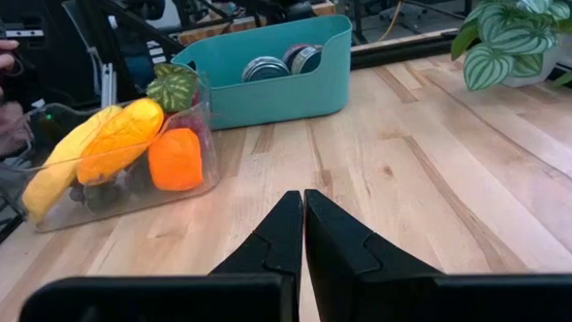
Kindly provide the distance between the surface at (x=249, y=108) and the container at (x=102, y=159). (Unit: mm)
Roughly 230 millimetres in a straight line.
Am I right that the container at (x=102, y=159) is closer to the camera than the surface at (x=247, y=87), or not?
yes
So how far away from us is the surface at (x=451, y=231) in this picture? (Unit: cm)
That's 28.2 centimetres.
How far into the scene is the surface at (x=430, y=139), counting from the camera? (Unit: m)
Maybe 0.410 metres.
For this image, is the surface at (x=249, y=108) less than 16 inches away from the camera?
no
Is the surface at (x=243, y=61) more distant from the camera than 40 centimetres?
yes
